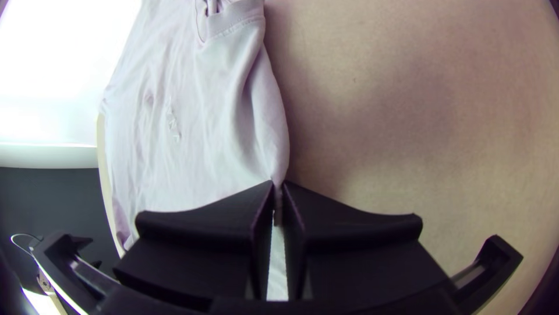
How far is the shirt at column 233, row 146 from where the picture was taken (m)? 0.133 m
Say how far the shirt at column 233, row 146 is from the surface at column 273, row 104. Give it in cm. 4.0 cm
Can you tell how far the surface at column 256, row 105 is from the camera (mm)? 122 mm
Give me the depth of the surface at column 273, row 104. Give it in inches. 4.7 in
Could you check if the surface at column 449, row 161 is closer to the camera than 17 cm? yes
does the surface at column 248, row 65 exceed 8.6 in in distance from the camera no
